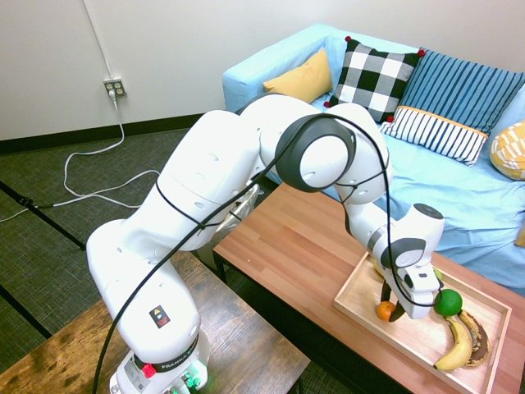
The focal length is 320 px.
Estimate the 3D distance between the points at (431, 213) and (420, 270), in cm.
14.5
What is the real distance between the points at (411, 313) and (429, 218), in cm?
23.5
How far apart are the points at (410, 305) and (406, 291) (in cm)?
3.4
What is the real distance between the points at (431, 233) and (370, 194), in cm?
26.4
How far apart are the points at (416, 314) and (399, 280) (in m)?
0.091
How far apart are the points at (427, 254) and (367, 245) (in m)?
0.142
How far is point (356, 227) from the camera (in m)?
0.750
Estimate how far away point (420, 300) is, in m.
0.732
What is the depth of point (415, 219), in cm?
69.6
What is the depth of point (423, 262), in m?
0.744
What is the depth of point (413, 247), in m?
0.667
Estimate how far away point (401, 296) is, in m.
0.797
